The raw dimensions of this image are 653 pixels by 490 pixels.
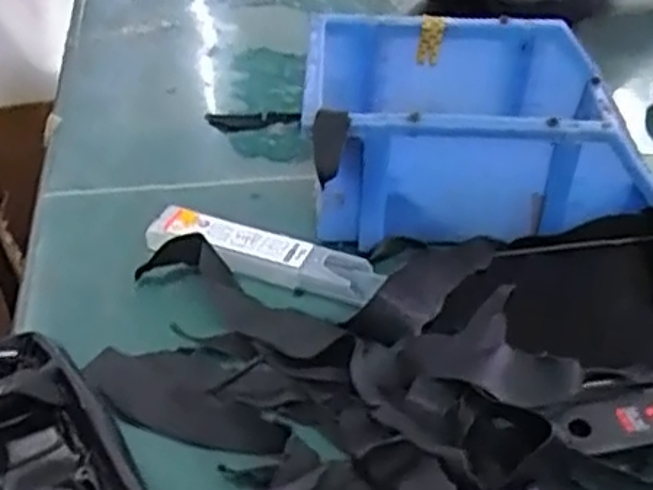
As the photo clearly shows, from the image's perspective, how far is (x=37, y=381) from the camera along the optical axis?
12.29 inches

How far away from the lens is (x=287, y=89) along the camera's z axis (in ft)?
1.807

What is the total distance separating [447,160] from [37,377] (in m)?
0.203

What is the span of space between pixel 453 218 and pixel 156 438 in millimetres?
179

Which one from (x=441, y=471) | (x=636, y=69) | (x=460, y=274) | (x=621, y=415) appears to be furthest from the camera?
(x=636, y=69)

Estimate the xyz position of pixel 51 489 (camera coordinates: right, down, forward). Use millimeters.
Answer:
(-89, 79, 282)

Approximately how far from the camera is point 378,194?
41.3cm

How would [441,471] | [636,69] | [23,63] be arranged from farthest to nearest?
[23,63]
[636,69]
[441,471]

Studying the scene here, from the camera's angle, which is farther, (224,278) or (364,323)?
(224,278)

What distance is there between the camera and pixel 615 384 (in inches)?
13.84

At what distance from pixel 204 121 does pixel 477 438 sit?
284mm

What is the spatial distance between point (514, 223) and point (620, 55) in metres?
0.269

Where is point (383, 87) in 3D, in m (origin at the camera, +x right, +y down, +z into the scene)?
(0.033, -0.093, 0.506)

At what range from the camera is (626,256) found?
0.409m

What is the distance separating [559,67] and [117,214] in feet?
0.836

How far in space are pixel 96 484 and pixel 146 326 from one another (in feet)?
0.371

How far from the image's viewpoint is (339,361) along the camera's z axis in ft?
1.197

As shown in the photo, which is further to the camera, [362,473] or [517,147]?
[517,147]

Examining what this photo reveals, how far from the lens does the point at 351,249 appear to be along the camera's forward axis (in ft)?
1.411

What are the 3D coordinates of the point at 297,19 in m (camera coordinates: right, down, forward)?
(-0.023, -0.175, 0.666)

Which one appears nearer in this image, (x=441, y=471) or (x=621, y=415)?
(x=441, y=471)

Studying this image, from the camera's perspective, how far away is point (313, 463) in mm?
325

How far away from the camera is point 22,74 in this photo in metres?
0.907
